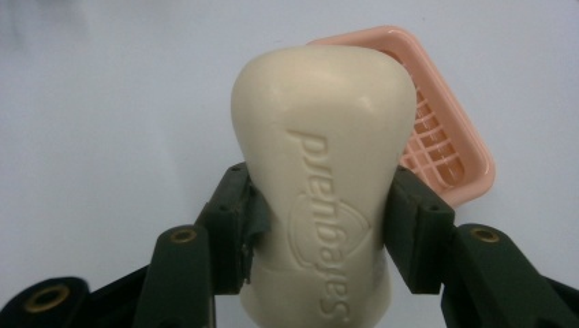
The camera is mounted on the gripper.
The real-world distance between the point at (309, 233) and the dish @ (443, 144) is approximately 128 mm.
The distance separating the point at (335, 198) and the point at (58, 114) is roughly 195 mm.
The depth gap between the point at (456, 129) and the farther point at (22, 26) is 39 mm.
The dish @ (443, 144) appears at a camera distance of 171 mm.
Seen from the camera, the point at (470, 153) lies at a depth of 162 mm.
The distance from the camera to the point at (508, 127) is 213 mm.
Looking through the camera, the point at (309, 233) is about 79 mm away.
